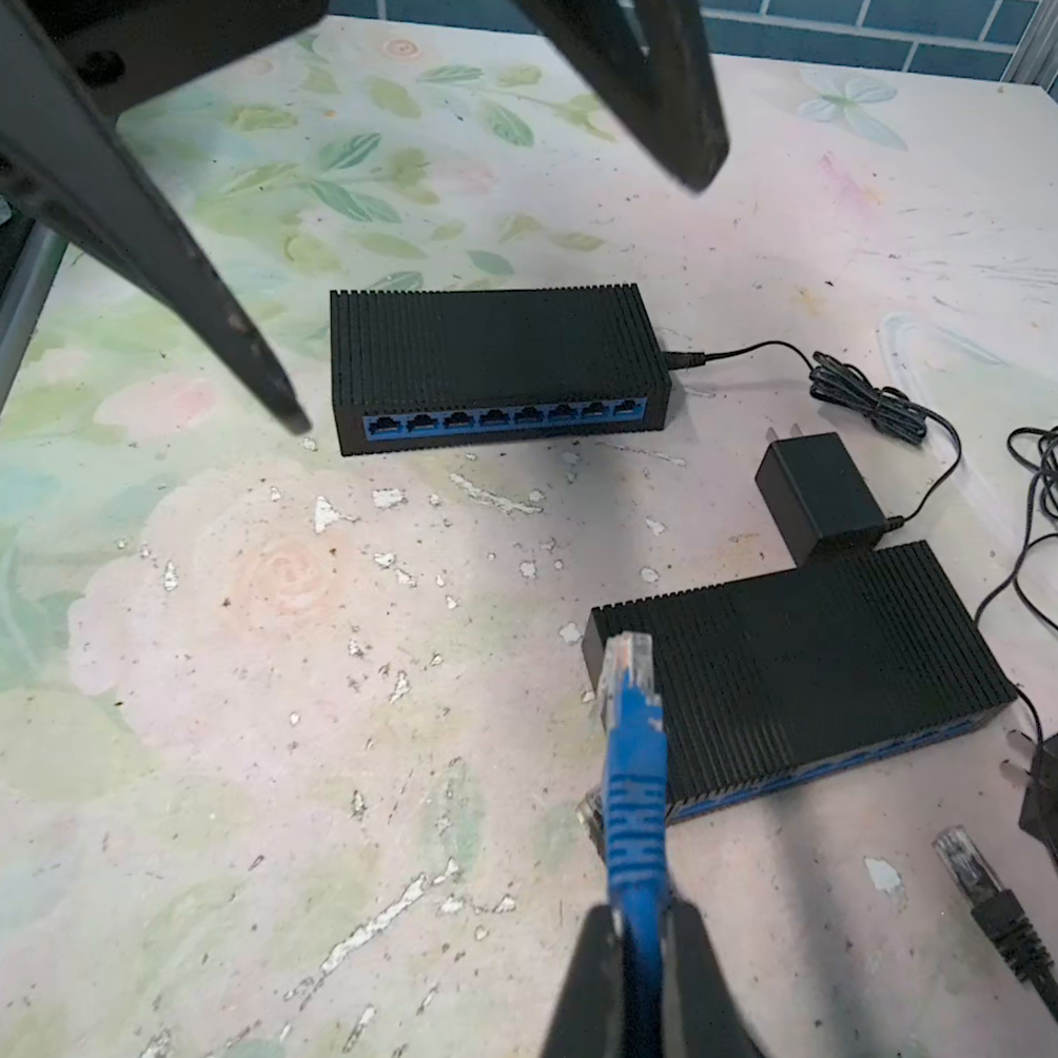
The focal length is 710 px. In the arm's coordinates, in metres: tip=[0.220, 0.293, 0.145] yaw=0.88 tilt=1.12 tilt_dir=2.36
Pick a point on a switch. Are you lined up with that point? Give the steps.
Switch: pixel (818, 681)
Where the gripper would land if lowered vertically: (625, 941)
Gap right in the picture ≈ 0.086 m
Gap up in the picture ≈ 0.093 m
Picture right, in the arm's axes = (cos(yaw), sin(yaw)) = (cos(0.88), sin(0.88)) = (0.637, 0.771)
Picture up, in the arm's axes = (-sin(yaw), cos(yaw)) = (-0.771, 0.637)
Move = gap right · picture right + gap up · picture up = 0.086 · (0.637, 0.771) + 0.093 · (-0.771, 0.637) = (-0.017, 0.126) m
Goal = tip + move = (0.220, 0.293) + (-0.017, 0.126) = (0.203, 0.419) m
Length of the move = √((-0.017)² + 0.126²) = 0.127 m
Lined up (within 0.02 m)? 0.127 ≥ 0.02, so no
